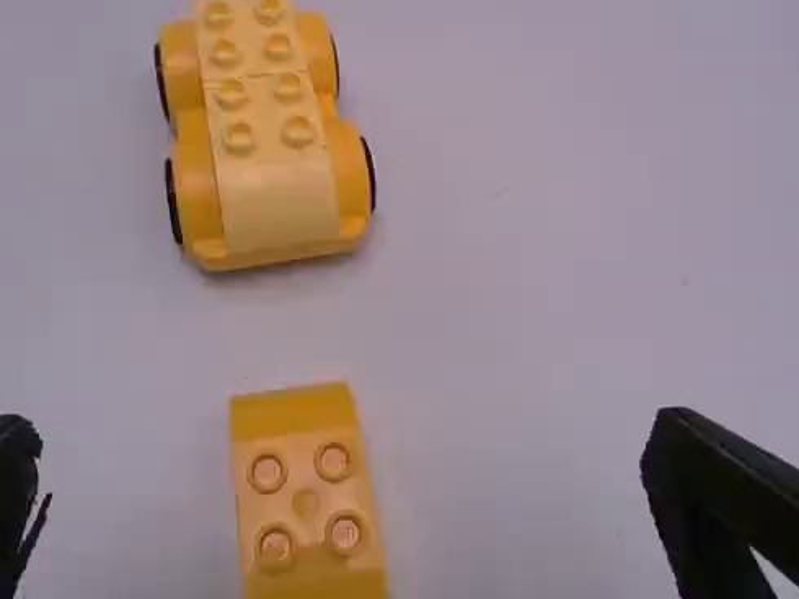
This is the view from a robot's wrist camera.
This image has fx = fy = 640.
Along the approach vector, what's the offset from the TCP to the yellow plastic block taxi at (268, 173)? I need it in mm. That'd be 92 mm.
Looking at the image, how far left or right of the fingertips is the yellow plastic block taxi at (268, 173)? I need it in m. Best guess: 0.021 m to the left.
